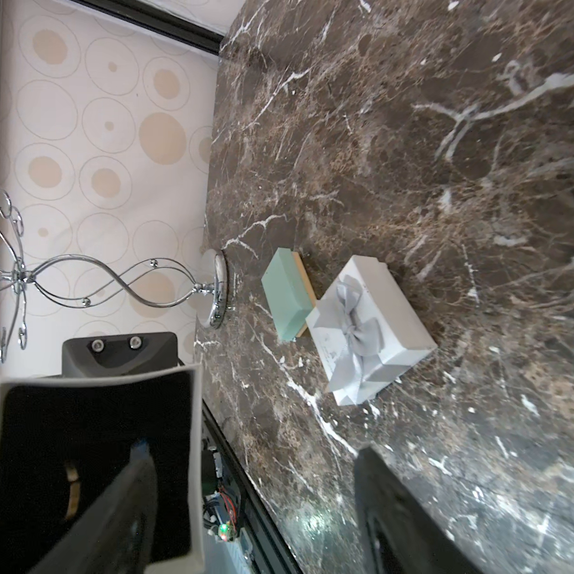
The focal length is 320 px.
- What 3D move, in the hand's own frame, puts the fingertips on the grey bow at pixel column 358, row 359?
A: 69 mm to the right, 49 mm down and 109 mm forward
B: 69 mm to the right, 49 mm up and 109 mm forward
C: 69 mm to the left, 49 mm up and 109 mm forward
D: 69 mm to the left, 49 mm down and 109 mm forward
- A: 69 mm to the right, 49 mm down and 109 mm forward
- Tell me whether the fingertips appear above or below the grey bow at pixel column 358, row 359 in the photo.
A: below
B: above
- A: below
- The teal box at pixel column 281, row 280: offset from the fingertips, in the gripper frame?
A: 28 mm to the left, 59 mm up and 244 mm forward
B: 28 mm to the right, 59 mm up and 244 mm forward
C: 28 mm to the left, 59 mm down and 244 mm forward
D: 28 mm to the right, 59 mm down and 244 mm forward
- D: 28 mm to the right, 59 mm down and 244 mm forward
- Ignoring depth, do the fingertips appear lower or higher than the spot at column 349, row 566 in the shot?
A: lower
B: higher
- B: higher
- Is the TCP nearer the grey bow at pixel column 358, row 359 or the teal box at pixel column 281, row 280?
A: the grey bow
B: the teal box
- A: the grey bow
